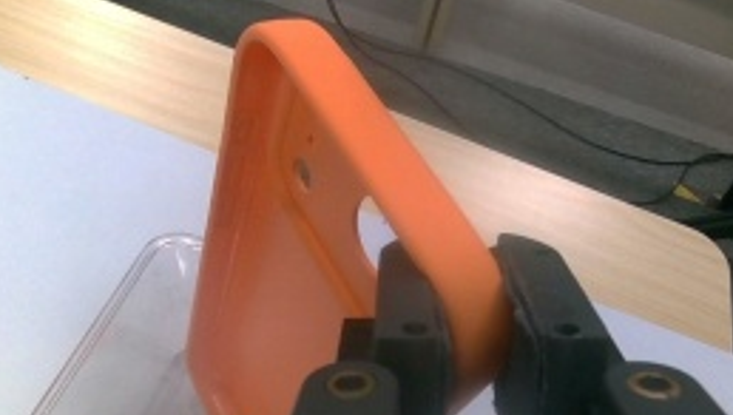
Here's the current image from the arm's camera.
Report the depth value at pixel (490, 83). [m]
approximately 1.578 m
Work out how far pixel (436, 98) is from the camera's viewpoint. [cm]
approximately 151.0 cm
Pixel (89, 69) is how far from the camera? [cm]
approximately 37.8 cm
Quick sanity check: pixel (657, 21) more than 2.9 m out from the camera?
no
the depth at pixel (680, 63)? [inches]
approximately 61.1 in
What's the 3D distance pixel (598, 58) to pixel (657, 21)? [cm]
approximately 25.2 cm
